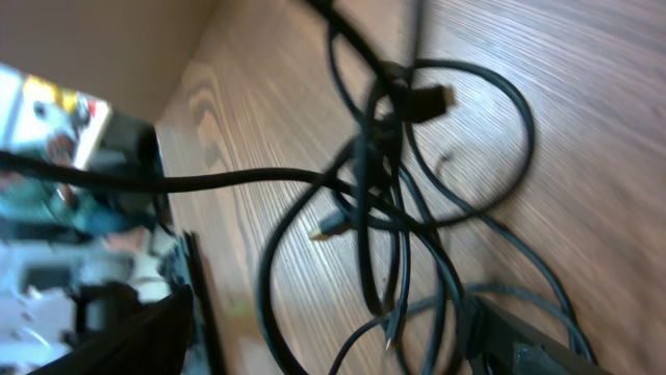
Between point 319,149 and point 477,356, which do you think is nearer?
point 477,356

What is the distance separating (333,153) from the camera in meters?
0.373

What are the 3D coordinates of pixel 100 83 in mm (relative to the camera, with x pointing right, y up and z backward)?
(-486, 217, -709)

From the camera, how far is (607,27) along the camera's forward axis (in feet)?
0.726

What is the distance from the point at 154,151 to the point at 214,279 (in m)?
2.102

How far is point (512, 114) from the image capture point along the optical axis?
0.251 meters

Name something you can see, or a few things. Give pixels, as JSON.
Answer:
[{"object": "cables", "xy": [370, 178]}]

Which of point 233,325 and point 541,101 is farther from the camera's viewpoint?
point 233,325

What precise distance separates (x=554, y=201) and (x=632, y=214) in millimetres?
39

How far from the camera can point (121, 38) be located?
66.7cm

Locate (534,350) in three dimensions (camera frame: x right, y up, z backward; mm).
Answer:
(39, -31, -64)

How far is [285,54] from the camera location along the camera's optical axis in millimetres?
484

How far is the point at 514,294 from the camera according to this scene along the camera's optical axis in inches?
8.88

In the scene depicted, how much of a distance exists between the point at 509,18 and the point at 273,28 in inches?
14.36

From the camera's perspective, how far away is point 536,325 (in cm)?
21.4

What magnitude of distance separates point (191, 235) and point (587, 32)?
553 mm

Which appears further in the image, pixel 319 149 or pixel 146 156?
pixel 146 156

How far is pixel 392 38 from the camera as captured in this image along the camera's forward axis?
349 mm
